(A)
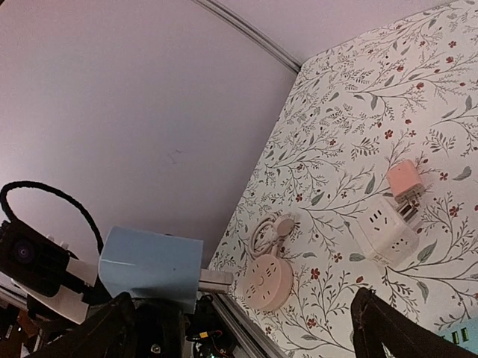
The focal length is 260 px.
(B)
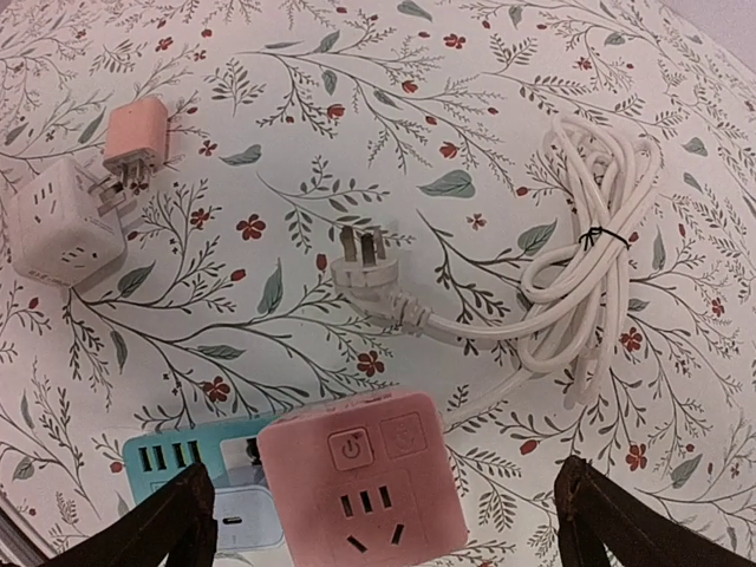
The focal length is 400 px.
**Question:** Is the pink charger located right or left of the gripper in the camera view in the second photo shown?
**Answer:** left

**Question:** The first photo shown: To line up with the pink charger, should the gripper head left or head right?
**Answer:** right

